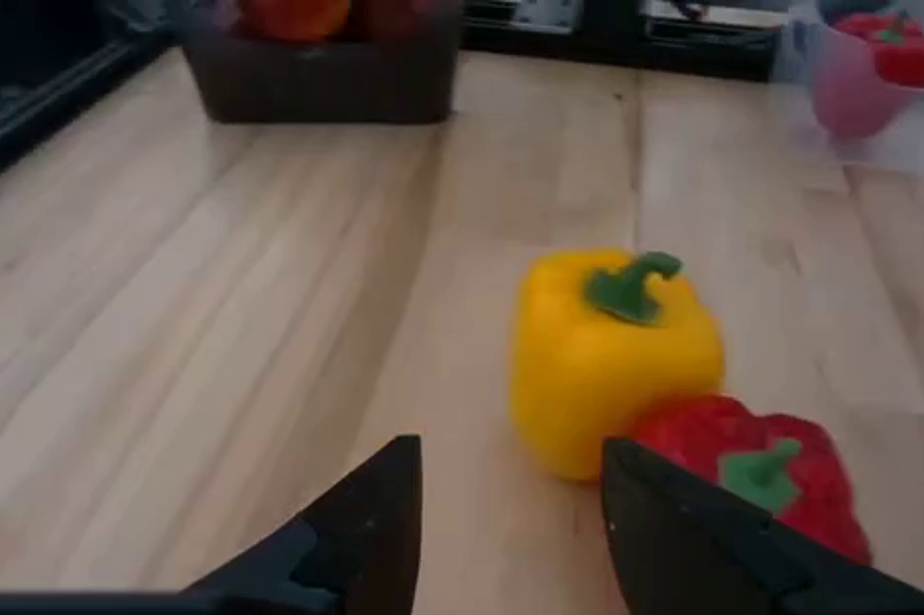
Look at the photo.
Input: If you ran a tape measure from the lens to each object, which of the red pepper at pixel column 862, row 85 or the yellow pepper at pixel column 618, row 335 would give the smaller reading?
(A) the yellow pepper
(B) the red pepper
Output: A
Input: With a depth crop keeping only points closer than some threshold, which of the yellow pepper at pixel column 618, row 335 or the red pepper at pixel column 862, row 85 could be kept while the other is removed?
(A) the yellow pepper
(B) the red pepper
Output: A
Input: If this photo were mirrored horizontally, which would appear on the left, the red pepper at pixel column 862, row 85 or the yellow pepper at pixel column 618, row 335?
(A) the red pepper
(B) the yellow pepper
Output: A
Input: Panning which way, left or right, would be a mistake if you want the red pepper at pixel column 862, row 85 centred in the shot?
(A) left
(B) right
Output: A
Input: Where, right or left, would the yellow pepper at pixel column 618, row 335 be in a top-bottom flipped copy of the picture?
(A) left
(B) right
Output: B
